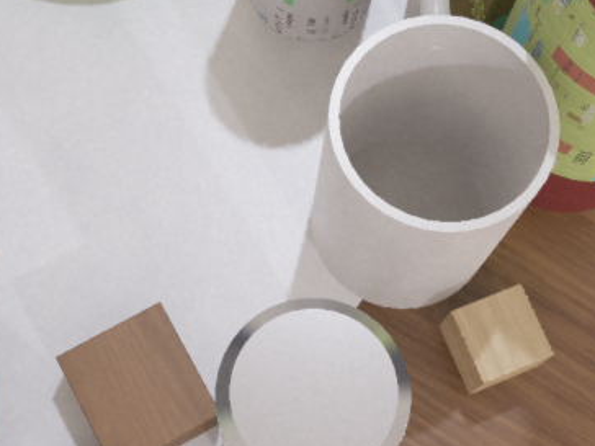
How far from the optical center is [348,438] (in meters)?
0.31

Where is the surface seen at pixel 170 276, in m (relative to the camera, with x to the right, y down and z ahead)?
(-0.049, 0.021, 0.457)

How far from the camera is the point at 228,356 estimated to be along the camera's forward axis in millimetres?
317

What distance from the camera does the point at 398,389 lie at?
31.4cm

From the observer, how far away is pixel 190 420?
41.6 centimetres

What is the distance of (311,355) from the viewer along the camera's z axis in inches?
12.41

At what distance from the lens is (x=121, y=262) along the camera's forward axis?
18.03 inches

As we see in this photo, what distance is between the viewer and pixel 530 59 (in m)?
0.37

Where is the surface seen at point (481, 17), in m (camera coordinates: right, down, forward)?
(0.068, -0.076, 0.430)

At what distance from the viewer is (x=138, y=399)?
0.42 m

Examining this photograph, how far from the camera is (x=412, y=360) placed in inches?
17.80

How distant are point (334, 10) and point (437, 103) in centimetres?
6.0

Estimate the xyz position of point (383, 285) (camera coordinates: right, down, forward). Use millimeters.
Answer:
(31, 23, 427)
